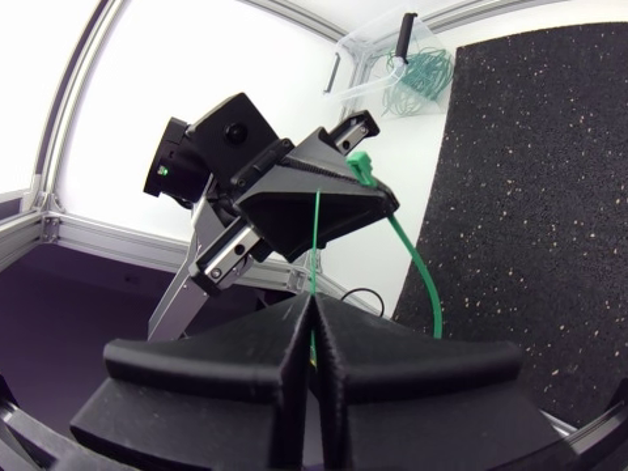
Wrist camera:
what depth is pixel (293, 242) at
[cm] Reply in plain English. The z-distance from the camera to pixel (293, 242) is 17.0 cm.
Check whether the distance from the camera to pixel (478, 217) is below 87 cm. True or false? true
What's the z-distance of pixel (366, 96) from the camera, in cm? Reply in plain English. Seen from the camera, pixel (366, 96) lies at a depth of 58.6 cm.
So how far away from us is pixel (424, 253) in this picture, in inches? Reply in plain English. From where the picture was taken, pixel (424, 253) is about 20.2 in away.
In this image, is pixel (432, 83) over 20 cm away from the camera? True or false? true
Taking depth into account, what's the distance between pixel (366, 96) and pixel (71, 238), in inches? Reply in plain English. A string stretched from pixel (366, 96) to pixel (71, 238) would measure 30.6 in.
